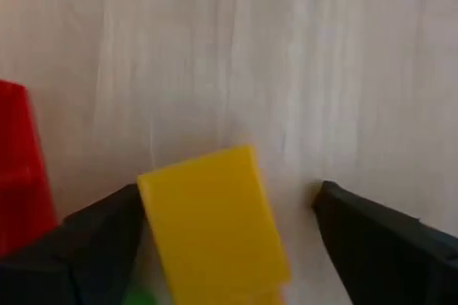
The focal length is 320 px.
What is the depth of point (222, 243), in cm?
7.8
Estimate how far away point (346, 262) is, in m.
0.087
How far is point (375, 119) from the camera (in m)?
0.109
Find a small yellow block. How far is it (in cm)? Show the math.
Pixel: (203, 195)
Edge pixels: (158, 248), (271, 213)
Apparent size = √((271 − 158)² + (248 − 213)²) = 118 px
Actual size ≈ 2.9 cm
Depth = focal length × actual size ÷ apparent size = 320 × 2.9 ÷ 118 = 7.9 cm
